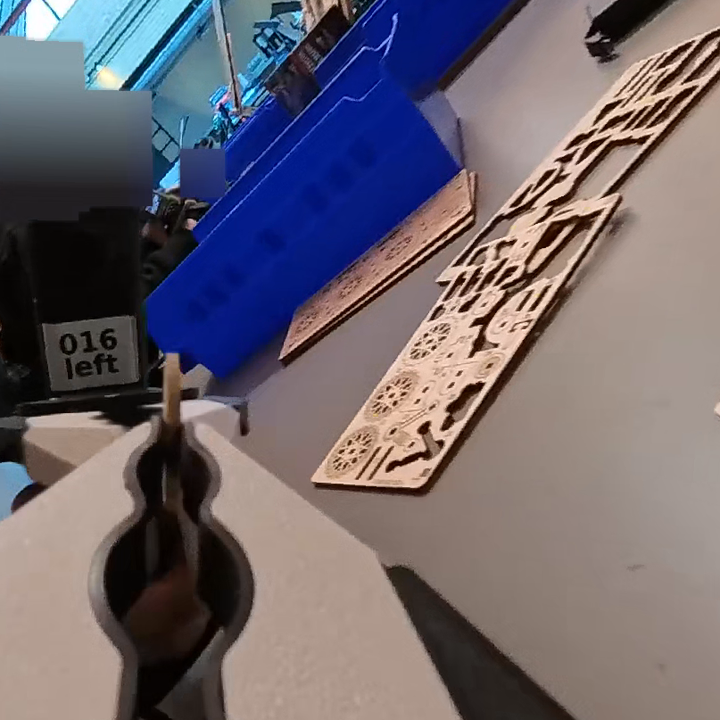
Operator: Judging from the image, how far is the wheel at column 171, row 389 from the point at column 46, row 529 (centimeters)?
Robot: 5.6 cm
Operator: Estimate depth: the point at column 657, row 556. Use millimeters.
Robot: 205 mm
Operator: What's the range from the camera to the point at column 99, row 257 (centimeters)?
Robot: 27.8 cm
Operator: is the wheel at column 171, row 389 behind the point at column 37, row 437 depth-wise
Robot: no
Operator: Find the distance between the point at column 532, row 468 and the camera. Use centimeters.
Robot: 26.7 cm
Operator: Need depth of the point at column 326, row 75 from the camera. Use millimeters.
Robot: 1125 mm
